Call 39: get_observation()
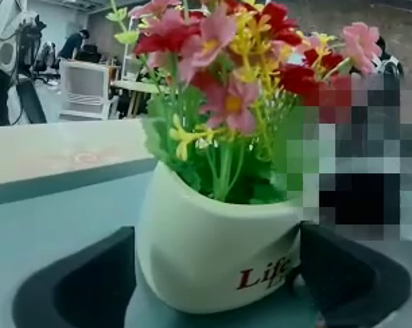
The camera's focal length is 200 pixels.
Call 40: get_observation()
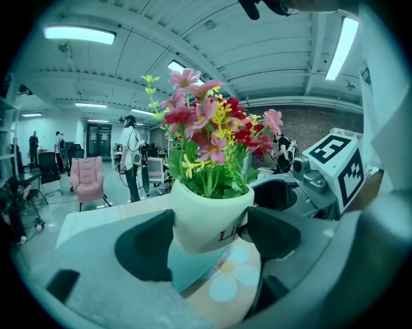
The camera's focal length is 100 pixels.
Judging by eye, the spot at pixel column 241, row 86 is 2.14 meters from the camera.
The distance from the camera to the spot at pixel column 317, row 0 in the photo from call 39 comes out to 1.96 meters.
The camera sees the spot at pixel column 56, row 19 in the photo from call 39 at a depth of 3.91 meters.
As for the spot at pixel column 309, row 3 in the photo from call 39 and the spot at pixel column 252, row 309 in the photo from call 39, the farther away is the spot at pixel column 309, row 3 in the photo from call 39.
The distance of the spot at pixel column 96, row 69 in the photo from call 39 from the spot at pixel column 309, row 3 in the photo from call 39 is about 2.78 meters.
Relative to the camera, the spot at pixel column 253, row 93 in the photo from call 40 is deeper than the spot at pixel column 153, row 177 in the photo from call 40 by 0.50 meters.
